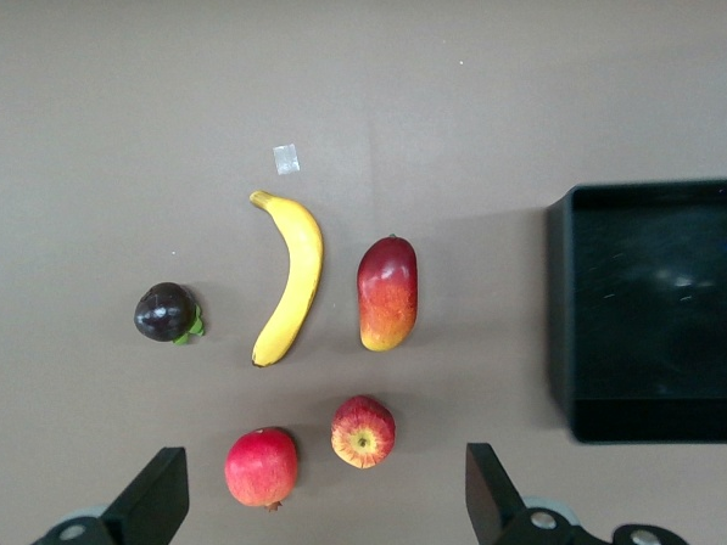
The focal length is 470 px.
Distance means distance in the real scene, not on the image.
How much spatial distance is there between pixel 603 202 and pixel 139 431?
575 millimetres

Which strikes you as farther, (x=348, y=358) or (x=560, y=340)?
(x=348, y=358)

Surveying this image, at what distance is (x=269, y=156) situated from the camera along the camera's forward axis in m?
0.514

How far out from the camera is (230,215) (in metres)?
0.520

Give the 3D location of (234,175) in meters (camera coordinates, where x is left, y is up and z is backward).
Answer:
(0.141, 0.106, -0.515)

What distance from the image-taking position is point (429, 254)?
524mm

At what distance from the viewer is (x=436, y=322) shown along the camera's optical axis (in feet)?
1.742

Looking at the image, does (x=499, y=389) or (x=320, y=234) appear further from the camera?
(x=499, y=389)

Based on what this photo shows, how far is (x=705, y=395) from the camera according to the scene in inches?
20.81

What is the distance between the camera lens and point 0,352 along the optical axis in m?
0.533

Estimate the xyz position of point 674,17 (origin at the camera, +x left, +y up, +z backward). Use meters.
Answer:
(-0.328, 0.270, -0.501)

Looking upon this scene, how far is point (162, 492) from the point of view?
130 millimetres

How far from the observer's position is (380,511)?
1.811 feet

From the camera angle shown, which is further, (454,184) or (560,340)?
(454,184)

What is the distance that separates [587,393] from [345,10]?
19.65 inches

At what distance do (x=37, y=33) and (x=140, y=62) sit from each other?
0.113 metres

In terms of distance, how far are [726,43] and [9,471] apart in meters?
0.935

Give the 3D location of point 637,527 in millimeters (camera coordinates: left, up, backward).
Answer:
(-59, -55, -100)

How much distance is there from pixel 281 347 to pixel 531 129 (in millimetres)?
357

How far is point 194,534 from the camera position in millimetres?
554

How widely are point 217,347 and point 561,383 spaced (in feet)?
1.234
